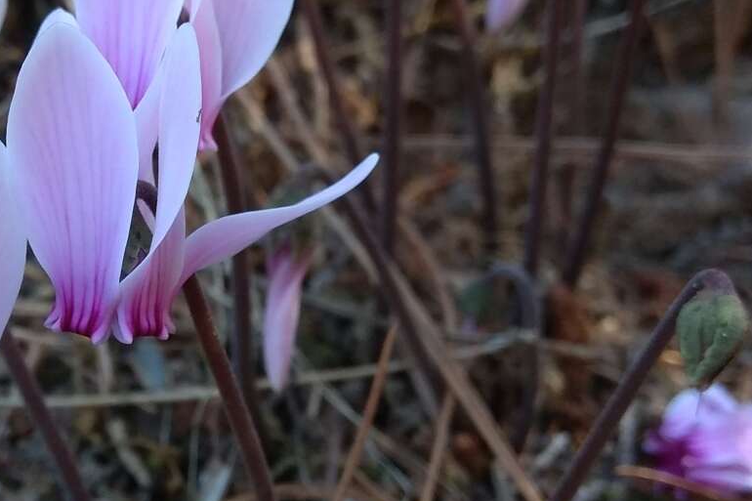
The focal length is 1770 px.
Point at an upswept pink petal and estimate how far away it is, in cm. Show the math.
Pixel: (73, 170)
Opposite edges: (61, 10), (93, 338)
Size in the image = √((93 - 61)² + (338 - 10)²) = 330 px
Actual size ≈ 2.3 cm
Distance = focal length × actual size / size in the image = 1770 × 2.3 / 330 = 12.3 cm
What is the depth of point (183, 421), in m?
0.184
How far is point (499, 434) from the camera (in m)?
0.182
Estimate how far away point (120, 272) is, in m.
0.124
